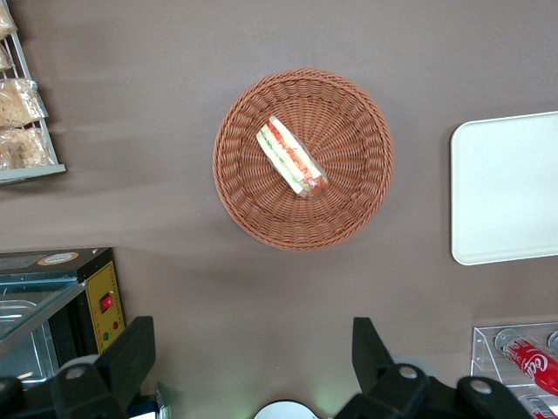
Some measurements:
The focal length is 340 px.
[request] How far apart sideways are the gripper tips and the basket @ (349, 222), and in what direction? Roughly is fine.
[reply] Right: 13 cm
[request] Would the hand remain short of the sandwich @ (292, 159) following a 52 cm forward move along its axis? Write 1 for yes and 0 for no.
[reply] 0
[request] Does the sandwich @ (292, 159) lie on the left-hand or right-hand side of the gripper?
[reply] Right
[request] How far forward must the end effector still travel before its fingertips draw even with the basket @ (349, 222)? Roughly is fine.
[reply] Around 42 cm
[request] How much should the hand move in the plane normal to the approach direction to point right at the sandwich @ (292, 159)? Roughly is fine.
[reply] Right: 3 cm, up: 8 cm
